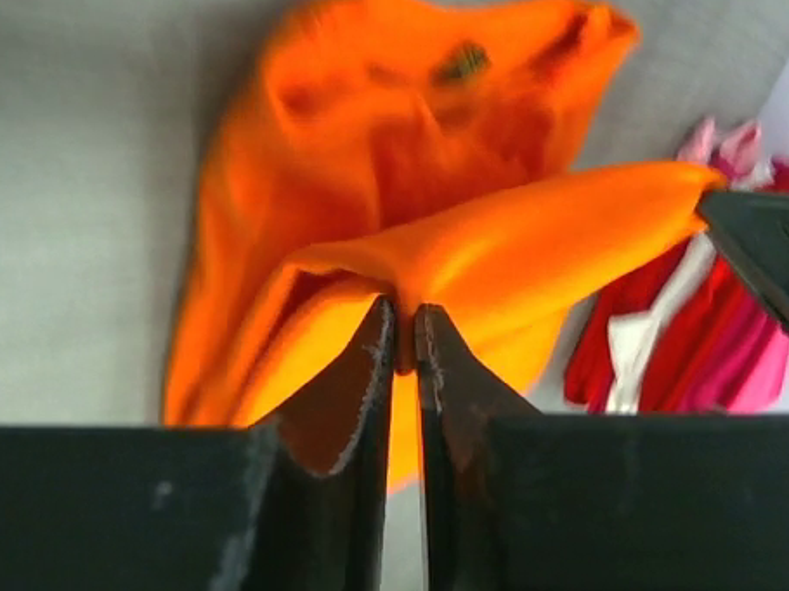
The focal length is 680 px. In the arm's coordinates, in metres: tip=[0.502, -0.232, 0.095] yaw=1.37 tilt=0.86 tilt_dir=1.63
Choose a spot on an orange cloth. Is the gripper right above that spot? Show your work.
Orange cloth: pixel (380, 155)
Spot straight below the gripper: (345, 263)
Gap right in the picture ≈ 0.053 m
Gap up in the picture ≈ -0.014 m (as if seen from straight overhead; perspective puts the point's pixel above the landing spot)
Picture right, in the arm's axes = (cos(yaw), sin(yaw)) = (cos(1.37), sin(1.37)) = (0.199, 0.980)
Picture up, in the arm's axes = (-sin(yaw), cos(yaw)) = (-0.980, 0.199)
Move = gap right × picture right + gap up × picture up = 0.053 × (0.199, 0.980) + (-0.014) × (-0.980, 0.199) = (0.024, 0.049) m
Target = tip + move = (0.502, -0.232) + (0.024, 0.049) = (0.526, -0.183) m
Length of the move = √(0.024² + 0.049²) = 0.055 m
Lined up (within 0.02 m)? 0.055 ≥ 0.02, so no
